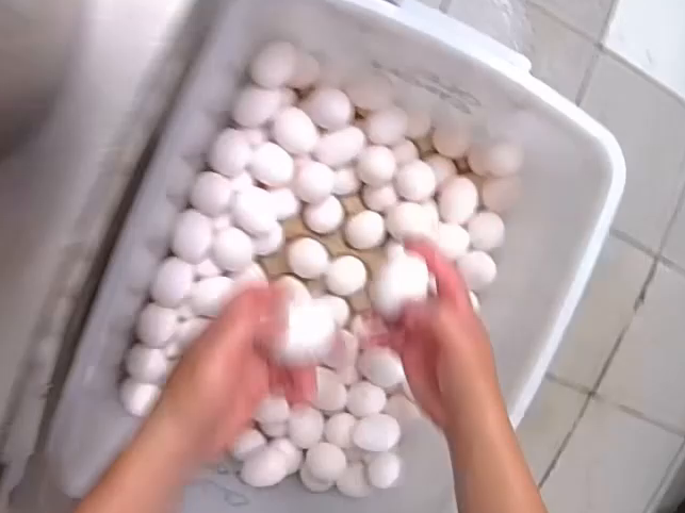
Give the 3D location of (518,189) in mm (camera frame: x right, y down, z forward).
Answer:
(189, -69, 680)

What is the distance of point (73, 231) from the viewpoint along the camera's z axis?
266 mm

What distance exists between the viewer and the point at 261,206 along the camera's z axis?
2.180 ft

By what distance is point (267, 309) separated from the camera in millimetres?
448

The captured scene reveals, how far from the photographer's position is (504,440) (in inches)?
18.22

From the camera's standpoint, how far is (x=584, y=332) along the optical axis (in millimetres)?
1274

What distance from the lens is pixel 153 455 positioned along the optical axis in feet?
1.211

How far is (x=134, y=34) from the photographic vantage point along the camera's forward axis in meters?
0.253

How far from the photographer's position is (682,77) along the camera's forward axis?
1.196 meters

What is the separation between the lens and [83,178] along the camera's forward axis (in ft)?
0.849
